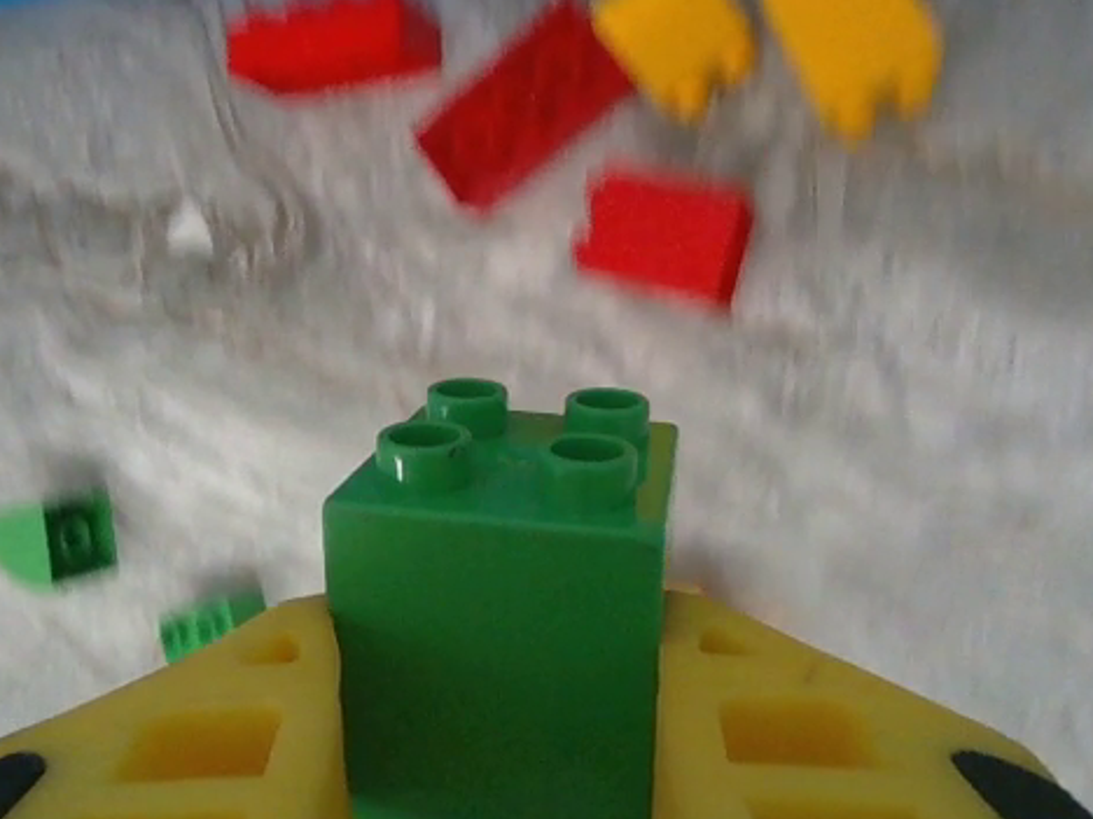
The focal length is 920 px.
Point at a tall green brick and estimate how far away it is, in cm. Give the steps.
Location: (496, 535)
Opposite edges: (332, 615), (658, 637)
Size in pixels = sqrt((658 - 332)**2 + (637 - 615)**2) = 327 px
Actual size ~ 3.0 cm
Distance from the camera = focal length * actual size / size in pixels = 920 * 3.0 / 327 = 8.4 cm
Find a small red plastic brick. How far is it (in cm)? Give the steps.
Location: (554, 80)
Opposite edges: (440, 176), (598, 42)
Size in pixels = sqrt((598 - 440)**2 + (176 - 42)**2) = 207 px
Actual size ~ 6.1 cm
Distance from the camera = focal length * actual size / size in pixels = 920 * 6.1 / 207 = 27.1 cm
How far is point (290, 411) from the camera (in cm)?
32.0
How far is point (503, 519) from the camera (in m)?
0.079
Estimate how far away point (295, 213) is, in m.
0.323
